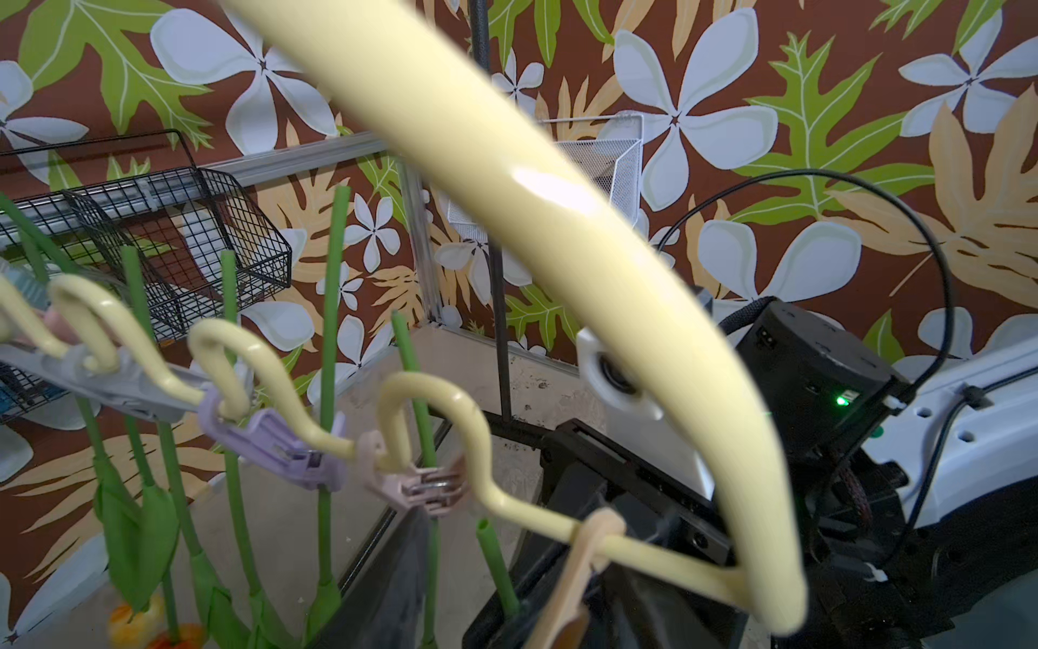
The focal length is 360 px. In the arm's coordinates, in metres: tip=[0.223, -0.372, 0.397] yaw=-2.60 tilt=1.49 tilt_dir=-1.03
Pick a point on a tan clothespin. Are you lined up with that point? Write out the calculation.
Tan clothespin: at (603, 525)
Spot straight below the gripper: (521, 619)
Error right in the image ≈ 0.021 m
Error up in the image ≈ -0.006 m, ignoring height (the point only appears above the landing spot because of the viewpoint)
Image right, in the arm's axes = (cos(yaw), sin(yaw)) = (cos(-2.60), sin(-2.60)) = (-0.857, -0.516)
Image up, in the arm's axes = (-sin(yaw), cos(yaw)) = (0.516, -0.857)
Move = error right × image right + error up × image up = 0.021 × (-0.857, -0.516) + (-0.006) × (0.516, -0.857) = (-0.021, -0.006) m
Target = tip + move = (0.223, -0.372) + (-0.021, -0.006) = (0.202, -0.378) m
Length of the move = √((-0.021)² + (-0.006)²) = 0.022 m
Lined up (within 0.02 m)? 0.022 ≥ 0.02, so no
